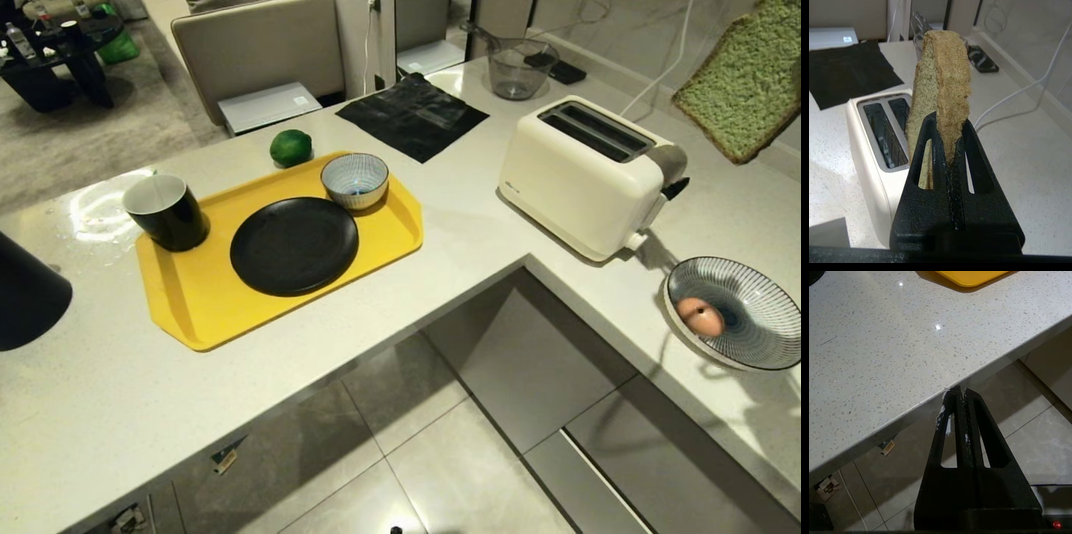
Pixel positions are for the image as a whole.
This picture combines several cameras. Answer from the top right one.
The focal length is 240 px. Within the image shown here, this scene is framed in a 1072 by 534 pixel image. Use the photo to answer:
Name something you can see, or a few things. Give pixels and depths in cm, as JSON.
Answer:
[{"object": "bread", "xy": [944, 84], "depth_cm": 9.4}]

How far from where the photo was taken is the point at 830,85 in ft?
2.048

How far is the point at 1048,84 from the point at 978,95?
0.204 m

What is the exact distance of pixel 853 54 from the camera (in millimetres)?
739

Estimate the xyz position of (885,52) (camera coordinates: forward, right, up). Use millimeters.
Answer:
(780, -185, 269)

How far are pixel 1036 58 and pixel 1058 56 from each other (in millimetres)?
73

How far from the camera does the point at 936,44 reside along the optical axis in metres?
0.101

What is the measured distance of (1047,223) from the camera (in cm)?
47.6

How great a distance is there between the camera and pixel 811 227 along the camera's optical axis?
15.13 inches

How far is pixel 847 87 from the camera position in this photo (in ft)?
2.058

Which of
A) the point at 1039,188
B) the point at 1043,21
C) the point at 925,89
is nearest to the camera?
the point at 925,89

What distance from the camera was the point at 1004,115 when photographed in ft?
2.221

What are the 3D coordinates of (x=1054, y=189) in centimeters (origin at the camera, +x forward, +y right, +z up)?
(53.4, 25.1, -12.8)

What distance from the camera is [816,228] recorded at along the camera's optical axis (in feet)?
1.267

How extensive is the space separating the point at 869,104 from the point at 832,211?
0.206m

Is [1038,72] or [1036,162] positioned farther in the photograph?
[1038,72]

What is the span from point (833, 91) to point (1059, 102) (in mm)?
625

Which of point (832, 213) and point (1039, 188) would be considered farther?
point (1039, 188)
